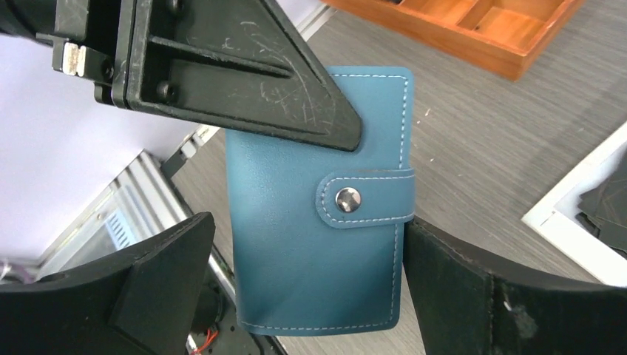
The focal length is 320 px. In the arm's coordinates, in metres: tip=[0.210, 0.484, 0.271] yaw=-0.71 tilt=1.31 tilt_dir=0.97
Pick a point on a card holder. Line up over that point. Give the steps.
Card holder: at (321, 200)
Where the gripper would land: (303, 220)
Error right in the picture ≈ 0.018 m
Error up in the picture ≈ -0.002 m
Picture right, in the arm's axes = (cos(yaw), sin(yaw)) = (cos(-0.71), sin(-0.71)) = (0.758, -0.652)
Picture up, in the arm's axes = (-sin(yaw), cos(yaw)) = (0.652, 0.758)
Move = error right × picture right + error up × picture up = 0.018 × (0.758, -0.652) + (-0.002) × (0.652, 0.758) = (0.012, -0.013) m
Target = tip + move = (0.210, 0.484) + (0.012, -0.013) = (0.222, 0.471) m
Length of the move = √(0.012² + (-0.013)²) = 0.018 m
Lined up before moving (within 0.02 m)? 0.018 < 0.02, so yes
